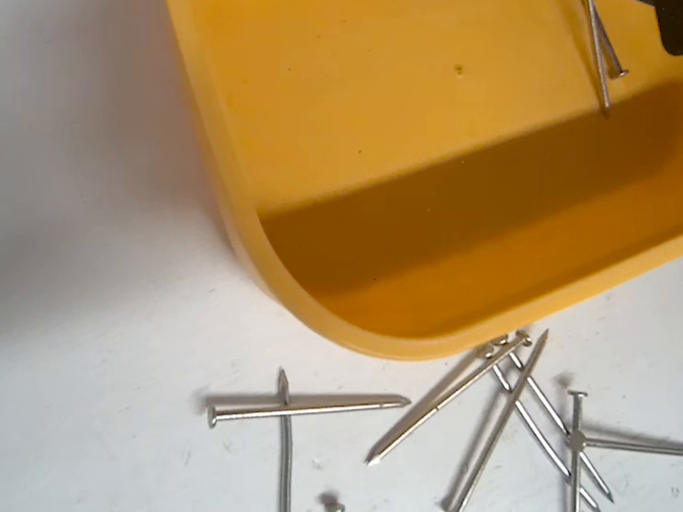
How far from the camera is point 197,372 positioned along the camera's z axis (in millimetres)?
207

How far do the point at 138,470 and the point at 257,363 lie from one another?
0.050 m

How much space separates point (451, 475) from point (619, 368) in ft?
0.279

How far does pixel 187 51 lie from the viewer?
15.0 centimetres

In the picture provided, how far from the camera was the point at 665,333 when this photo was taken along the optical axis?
280 mm

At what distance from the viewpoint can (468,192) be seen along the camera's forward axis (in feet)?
0.818

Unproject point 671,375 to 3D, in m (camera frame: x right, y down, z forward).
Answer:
(0.134, 0.045, 0.279)

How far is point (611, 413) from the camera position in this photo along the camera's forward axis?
0.872ft

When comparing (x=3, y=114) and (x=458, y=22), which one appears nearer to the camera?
(x=3, y=114)

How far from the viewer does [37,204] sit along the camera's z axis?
0.193 metres

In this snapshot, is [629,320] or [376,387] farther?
[629,320]

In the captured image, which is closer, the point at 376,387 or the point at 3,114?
the point at 3,114

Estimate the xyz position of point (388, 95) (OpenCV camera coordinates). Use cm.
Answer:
(1.7, -5.9, 24.1)

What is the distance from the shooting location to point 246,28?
22.2 cm

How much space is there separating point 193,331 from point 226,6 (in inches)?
4.36

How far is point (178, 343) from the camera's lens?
8.09 inches

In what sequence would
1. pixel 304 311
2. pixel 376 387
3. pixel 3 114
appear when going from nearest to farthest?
1. pixel 304 311
2. pixel 3 114
3. pixel 376 387

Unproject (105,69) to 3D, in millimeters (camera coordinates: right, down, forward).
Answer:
(-84, -62, 205)

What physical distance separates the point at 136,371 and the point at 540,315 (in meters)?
0.125

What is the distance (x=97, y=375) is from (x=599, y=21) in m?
0.248

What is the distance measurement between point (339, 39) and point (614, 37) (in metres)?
0.131

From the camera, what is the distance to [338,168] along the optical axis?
23.0 centimetres

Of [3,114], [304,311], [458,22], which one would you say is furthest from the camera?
[458,22]
